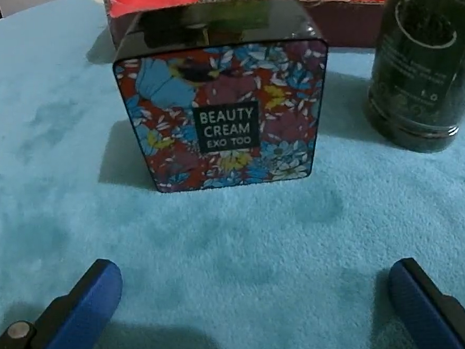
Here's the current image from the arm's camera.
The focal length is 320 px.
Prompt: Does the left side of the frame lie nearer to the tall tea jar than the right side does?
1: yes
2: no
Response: 2: no

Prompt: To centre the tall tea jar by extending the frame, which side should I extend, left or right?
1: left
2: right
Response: 2: right

